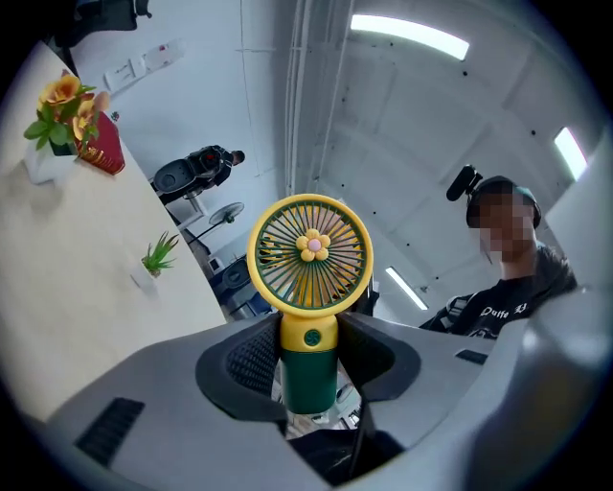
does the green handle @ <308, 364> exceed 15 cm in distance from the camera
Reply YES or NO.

NO.

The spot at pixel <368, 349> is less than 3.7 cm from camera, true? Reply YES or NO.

NO.

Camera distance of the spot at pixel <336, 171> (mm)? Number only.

3622

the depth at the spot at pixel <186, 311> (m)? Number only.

0.308

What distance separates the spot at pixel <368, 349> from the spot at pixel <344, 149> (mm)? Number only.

3832

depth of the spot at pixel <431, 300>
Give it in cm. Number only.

328.6

